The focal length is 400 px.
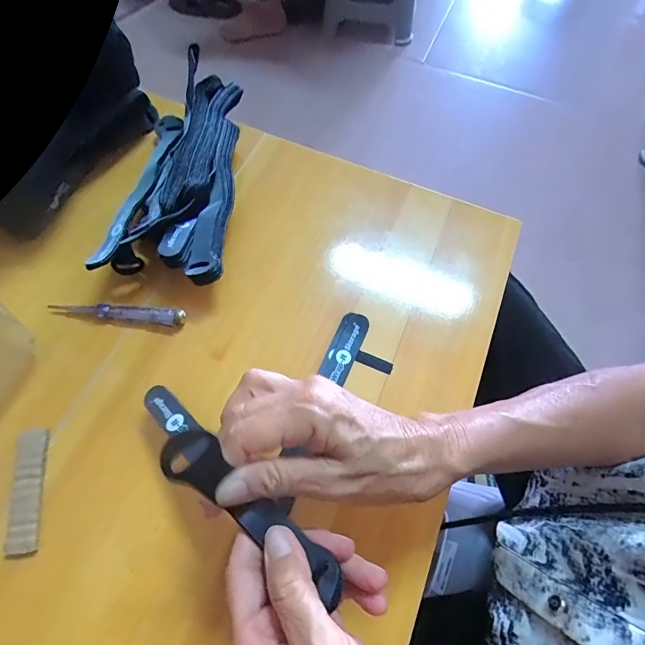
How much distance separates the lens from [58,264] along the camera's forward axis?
37.6 cm

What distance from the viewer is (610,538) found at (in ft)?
0.799

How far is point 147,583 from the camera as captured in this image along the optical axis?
0.280m

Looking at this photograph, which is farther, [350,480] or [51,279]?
[51,279]

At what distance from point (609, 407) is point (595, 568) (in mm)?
97

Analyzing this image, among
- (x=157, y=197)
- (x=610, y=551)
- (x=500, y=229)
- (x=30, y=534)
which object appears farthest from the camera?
(x=500, y=229)

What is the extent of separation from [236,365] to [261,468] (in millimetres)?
145

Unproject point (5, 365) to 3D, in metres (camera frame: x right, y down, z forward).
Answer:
(-0.266, 0.036, 0.338)

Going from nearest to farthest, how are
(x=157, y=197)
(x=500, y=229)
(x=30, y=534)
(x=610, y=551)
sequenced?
(x=610, y=551)
(x=30, y=534)
(x=157, y=197)
(x=500, y=229)

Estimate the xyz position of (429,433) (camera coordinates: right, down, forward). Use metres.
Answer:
(0.060, 0.062, 0.226)

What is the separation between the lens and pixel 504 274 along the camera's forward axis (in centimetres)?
40.3

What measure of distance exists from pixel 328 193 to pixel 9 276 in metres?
0.312

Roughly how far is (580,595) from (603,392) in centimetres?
12.3

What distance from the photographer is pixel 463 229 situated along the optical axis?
42.4 cm

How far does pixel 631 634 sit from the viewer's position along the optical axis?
209mm

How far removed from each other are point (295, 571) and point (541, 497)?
0.234 meters

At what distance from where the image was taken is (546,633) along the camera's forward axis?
0.805ft

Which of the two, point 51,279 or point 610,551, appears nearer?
point 610,551

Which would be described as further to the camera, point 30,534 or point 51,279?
point 51,279

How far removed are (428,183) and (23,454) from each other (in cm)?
186.6

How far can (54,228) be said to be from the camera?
408mm

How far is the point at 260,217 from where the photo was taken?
43.4 centimetres

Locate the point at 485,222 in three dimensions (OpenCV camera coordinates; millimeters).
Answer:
(171, -105, 421)
